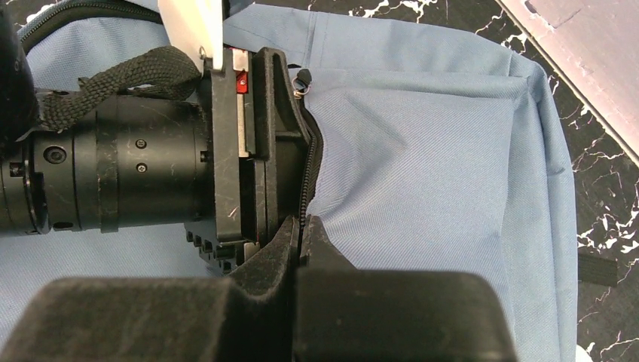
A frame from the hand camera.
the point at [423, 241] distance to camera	0.204 m
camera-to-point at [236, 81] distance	0.136 m
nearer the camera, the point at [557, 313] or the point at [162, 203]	the point at [162, 203]
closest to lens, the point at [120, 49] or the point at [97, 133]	the point at [97, 133]
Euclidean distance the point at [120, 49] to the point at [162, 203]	0.146 m
